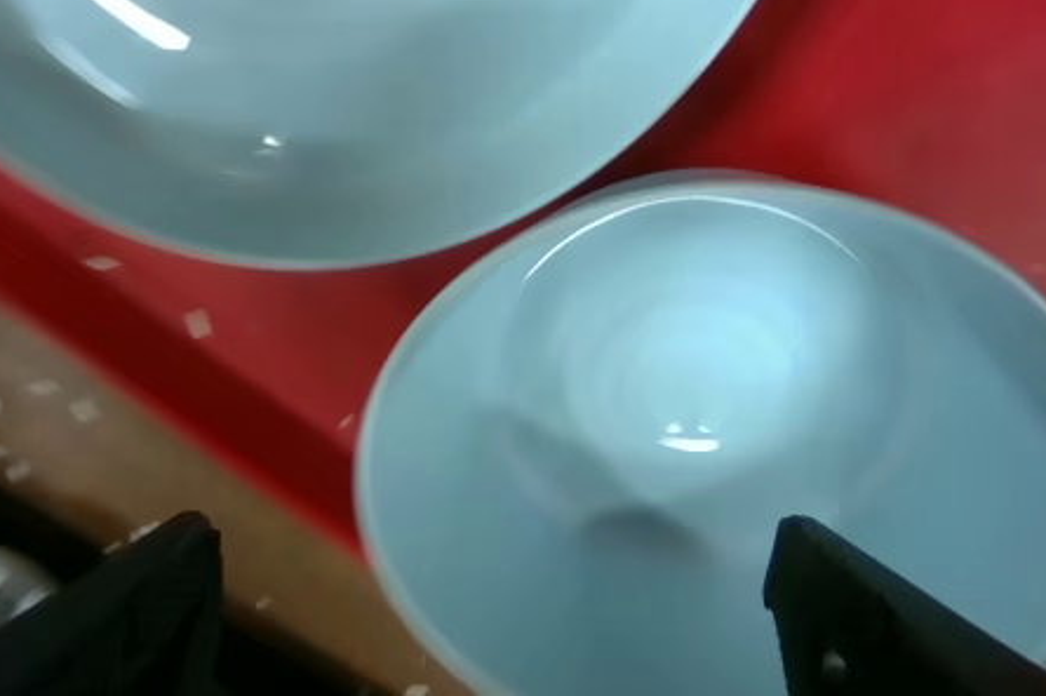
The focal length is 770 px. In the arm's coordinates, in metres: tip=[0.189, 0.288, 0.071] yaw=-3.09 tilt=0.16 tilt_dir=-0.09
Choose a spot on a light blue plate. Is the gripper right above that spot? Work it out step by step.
Light blue plate: pixel (290, 12)
Where the gripper would land: (551, 288)
Gap right in the picture ≈ -0.053 m
Gap up in the picture ≈ 0.056 m
Picture right, in the arm's axes = (cos(yaw), sin(yaw)) = (cos(-3.09), sin(-3.09)) = (-0.999, -0.052)
Picture up, in the arm's axes = (-sin(yaw), cos(yaw)) = (0.052, -0.999)
Move = gap right · picture right + gap up · picture up = -0.053 · (-0.999, -0.052) + 0.056 · (0.052, -0.999) = (0.056, -0.053) m
Goal = tip + move = (0.189, 0.288) + (0.056, -0.053) = (0.245, 0.235) m
Distance to move = √(0.056² + (-0.053)²) = 0.077 m
Lined up (within 0.02 m)? 0.077 ≥ 0.02, so no
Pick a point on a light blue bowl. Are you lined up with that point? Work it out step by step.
Light blue bowl: pixel (736, 415)
Where the gripper would land: (551, 288)
Gap right in the picture ≈ 0.044 m
Gap up in the picture ≈ -0.029 m
Picture right, in the arm's axes = (cos(yaw), sin(yaw)) = (cos(-3.09), sin(-3.09)) = (-0.999, -0.052)
Picture up, in the arm's axes = (-sin(yaw), cos(yaw)) = (0.052, -0.999)
Move = gap right · picture right + gap up · picture up = 0.044 · (-0.999, -0.052) + (-0.029) · (0.052, -0.999) = (-0.045, 0.027) m
Goal = tip + move = (0.189, 0.288) + (-0.045, 0.027) = (0.144, 0.315) m
Distance to move = √((-0.045)² + 0.027²) = 0.052 m
Lined up (within 0.02 m)? 0.052 ≥ 0.02, so no
